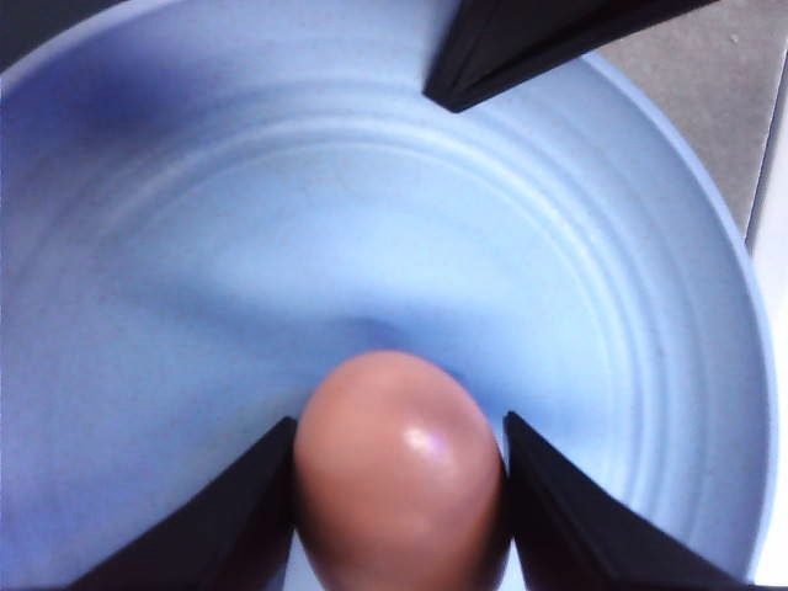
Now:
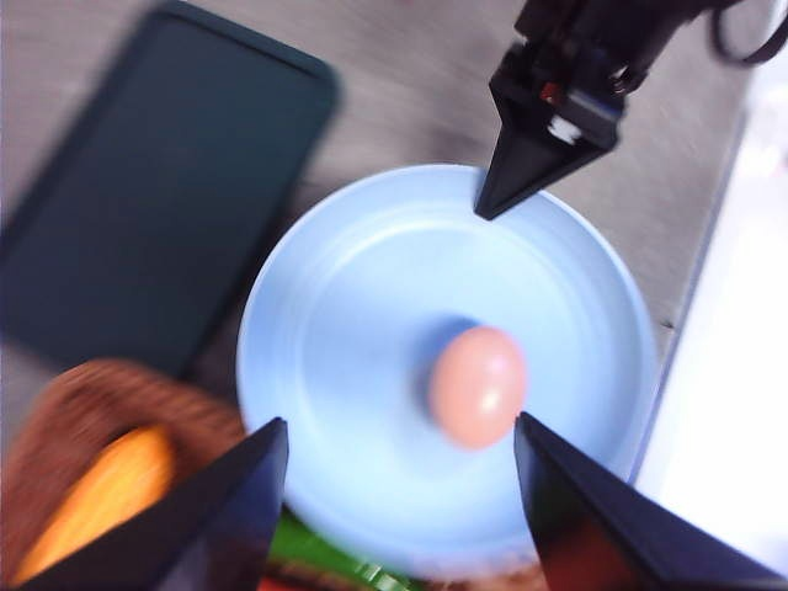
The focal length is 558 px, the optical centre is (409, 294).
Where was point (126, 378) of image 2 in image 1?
out of view
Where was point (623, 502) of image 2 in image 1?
on the gripper
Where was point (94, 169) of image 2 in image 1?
out of view
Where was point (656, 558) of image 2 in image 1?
on the gripper
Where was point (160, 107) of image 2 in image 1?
out of view
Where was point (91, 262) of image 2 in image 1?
out of view
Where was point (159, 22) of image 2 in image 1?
out of view
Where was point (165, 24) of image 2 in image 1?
out of view
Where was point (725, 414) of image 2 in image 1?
out of view
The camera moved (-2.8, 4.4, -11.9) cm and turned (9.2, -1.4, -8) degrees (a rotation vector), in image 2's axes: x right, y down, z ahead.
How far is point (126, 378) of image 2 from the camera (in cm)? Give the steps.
Match in image 1: out of view, so can't triangulate
Depth ≈ 29.6 cm
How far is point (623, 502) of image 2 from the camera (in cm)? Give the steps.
Match in image 1: it moves with the camera, so can't triangulate
Depth ≈ 8.7 cm
